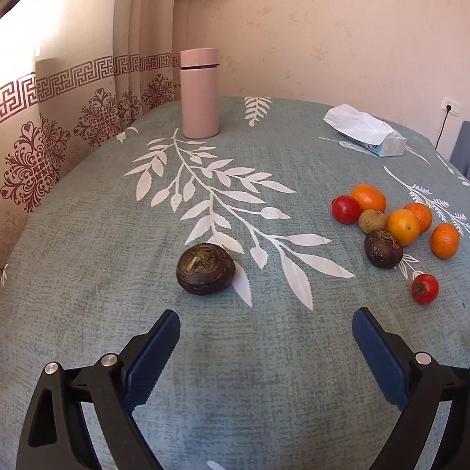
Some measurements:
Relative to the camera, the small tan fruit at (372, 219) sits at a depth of 20.9 centimeters.
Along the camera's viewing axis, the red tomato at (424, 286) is 15.7 centimeters out.
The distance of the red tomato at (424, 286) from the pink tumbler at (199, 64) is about 39.8 centimeters.
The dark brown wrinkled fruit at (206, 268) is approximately 4.1 centimeters in width.
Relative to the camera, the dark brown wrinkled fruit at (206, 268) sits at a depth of 15.0 centimeters.
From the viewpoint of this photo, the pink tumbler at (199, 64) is 26.2 centimeters away.
